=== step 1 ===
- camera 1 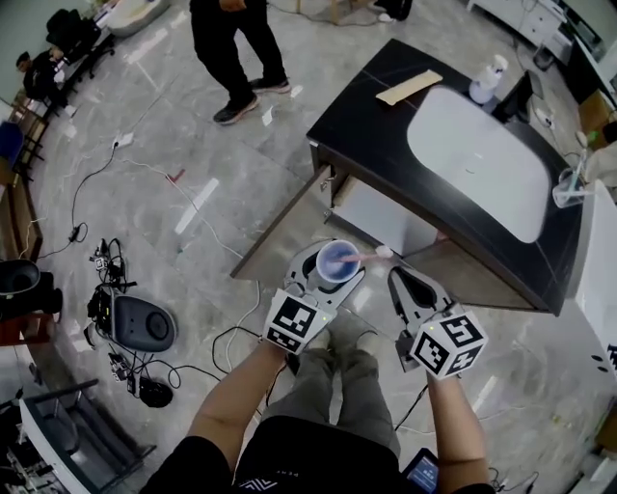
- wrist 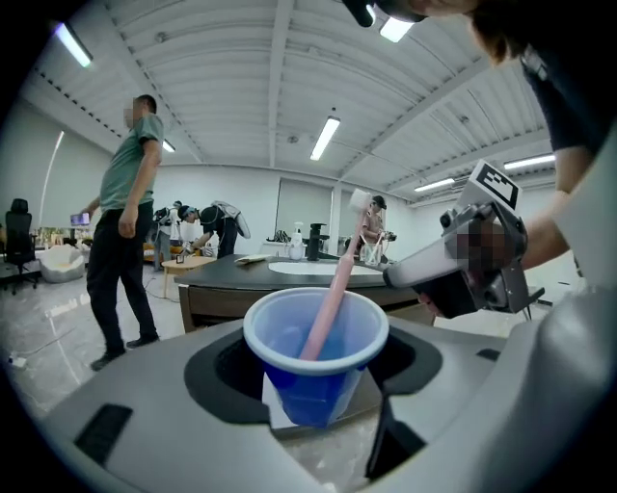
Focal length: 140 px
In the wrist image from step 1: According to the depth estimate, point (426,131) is 1.7m from the camera.
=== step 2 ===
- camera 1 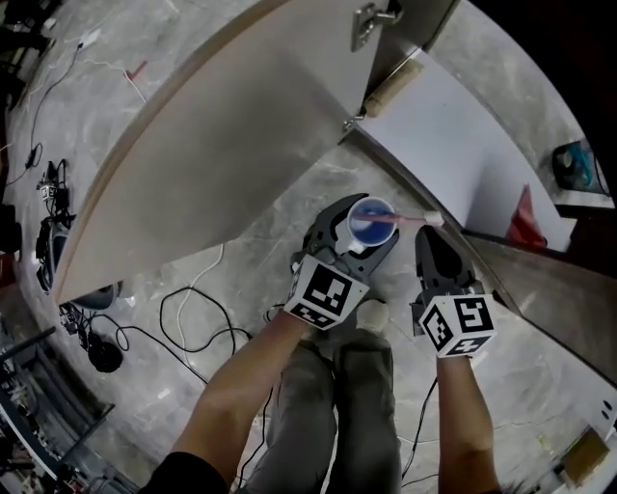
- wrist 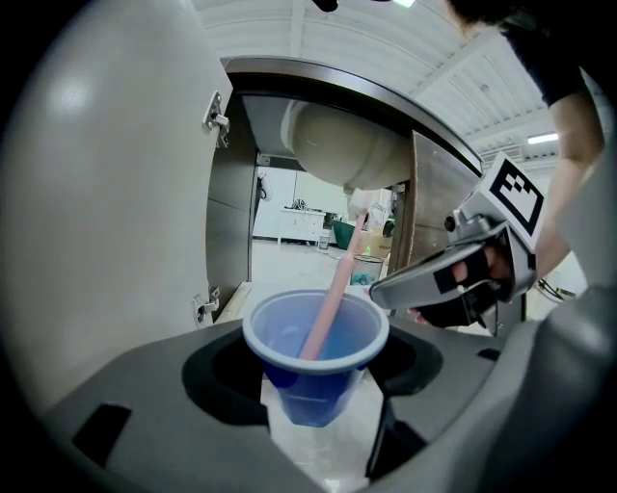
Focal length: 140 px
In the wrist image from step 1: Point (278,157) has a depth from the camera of 3.3m.
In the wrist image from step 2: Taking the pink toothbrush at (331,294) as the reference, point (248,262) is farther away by 0.5m.
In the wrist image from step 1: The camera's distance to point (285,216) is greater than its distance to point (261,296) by 3.7m.
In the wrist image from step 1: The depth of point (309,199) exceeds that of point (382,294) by 3.8m.
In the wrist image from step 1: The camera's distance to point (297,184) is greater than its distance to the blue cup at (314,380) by 3.9m.
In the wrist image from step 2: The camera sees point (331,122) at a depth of 0.3m.
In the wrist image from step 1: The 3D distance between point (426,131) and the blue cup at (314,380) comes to 3.3m.
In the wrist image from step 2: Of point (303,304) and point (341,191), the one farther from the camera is point (341,191).
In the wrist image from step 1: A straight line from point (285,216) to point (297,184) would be 1.0m long.
